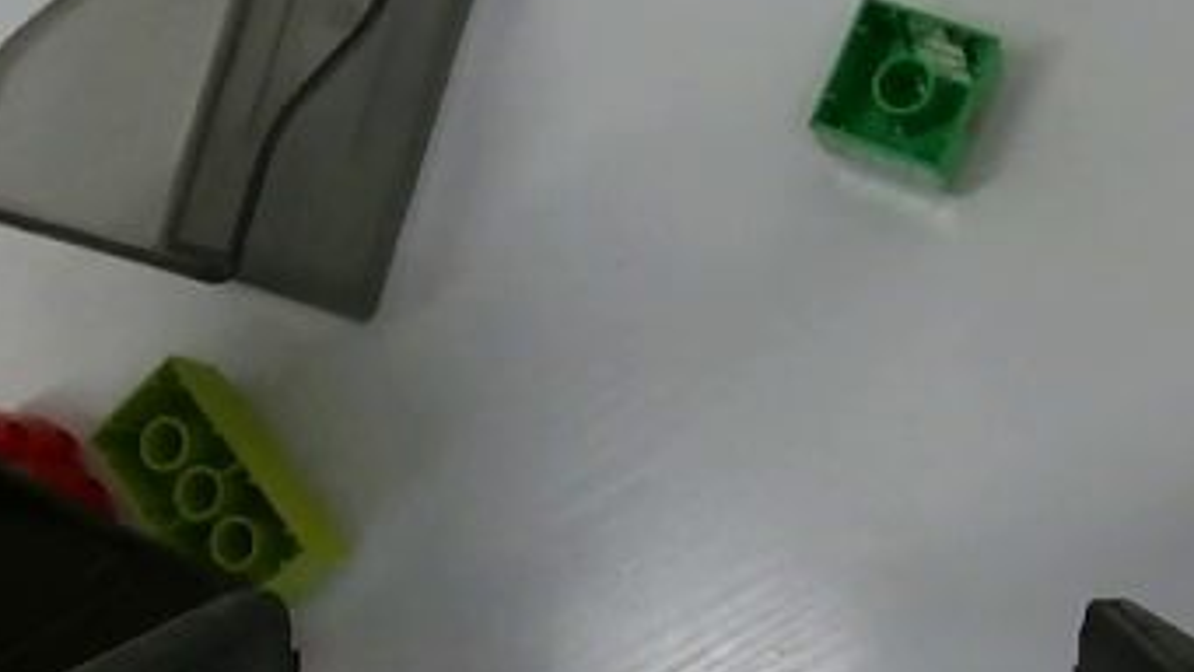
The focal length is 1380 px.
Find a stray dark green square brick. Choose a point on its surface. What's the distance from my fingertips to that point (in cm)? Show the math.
Where the fingertips would meet: at (677, 636), depth ≈ 14.9 cm
Stray dark green square brick: at (915, 75), depth ≈ 29.9 cm
Forward = object depth - fingertip depth = 29.9 - 14.9 = 15.0 cm
Right of the fingertips ≈ 4.6 cm
Down from the fingertips ≈ -10.3 cm
Distance = √(forward² + right² + down²) = √(15.0² + 4.6² + (-10.3)²) = 18.8 cm
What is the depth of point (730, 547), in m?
0.315
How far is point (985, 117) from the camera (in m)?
0.309
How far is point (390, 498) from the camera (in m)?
0.339
